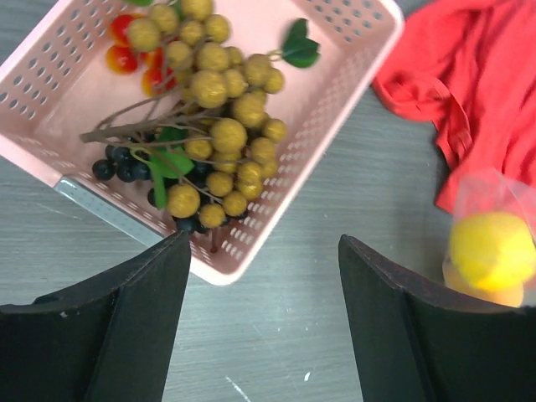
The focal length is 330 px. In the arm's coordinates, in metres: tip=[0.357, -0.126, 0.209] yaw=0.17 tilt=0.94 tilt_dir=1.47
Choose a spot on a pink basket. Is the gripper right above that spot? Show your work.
Pink basket: at (59, 88)
Spot straight below the gripper: (209, 223)
Gap right in the image: about -0.118 m
Gap up in the image: about 0.109 m
Image right, in the arm's axes = (cos(yaw), sin(yaw)) = (cos(0.17), sin(0.17)) = (0.986, 0.169)
Image up, in the arm's axes = (-sin(yaw), cos(yaw)) = (-0.169, 0.986)
Move = gap right * image right + gap up * image up = -0.118 * (0.986, 0.169) + 0.109 * (-0.169, 0.986) = (-0.135, 0.088) m
Goal = tip + move = (0.357, -0.126) + (-0.135, 0.088) = (0.222, -0.038) m
Length of the move = sqrt((-0.135)^2 + 0.088^2) = 0.161 m
Lined up (within 0.02 m)? 0.161 >= 0.02, so no
